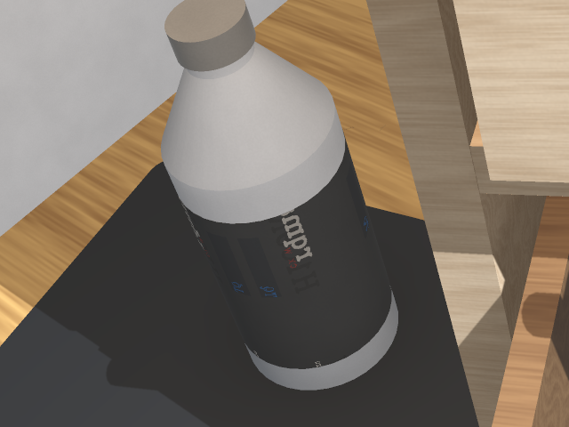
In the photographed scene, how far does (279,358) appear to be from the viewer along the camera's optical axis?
51.9 cm

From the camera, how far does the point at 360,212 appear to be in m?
0.492

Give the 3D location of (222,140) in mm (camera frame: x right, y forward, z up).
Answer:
(-22, 445, 26)

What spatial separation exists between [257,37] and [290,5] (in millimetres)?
32

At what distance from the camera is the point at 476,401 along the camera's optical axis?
330mm

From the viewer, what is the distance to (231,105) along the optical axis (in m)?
0.442

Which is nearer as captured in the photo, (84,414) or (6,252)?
(84,414)

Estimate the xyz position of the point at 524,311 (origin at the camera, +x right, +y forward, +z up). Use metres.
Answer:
(0.052, 0.270, -0.021)

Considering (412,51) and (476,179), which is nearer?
(412,51)

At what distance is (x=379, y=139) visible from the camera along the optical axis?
0.637 m

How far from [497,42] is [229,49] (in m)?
0.217

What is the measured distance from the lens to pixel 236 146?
0.445m

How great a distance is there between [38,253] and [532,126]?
1.463ft

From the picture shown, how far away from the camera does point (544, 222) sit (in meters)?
0.287

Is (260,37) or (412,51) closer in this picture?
(412,51)

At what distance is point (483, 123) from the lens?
0.240 meters

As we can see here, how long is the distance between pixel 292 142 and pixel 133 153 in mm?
250
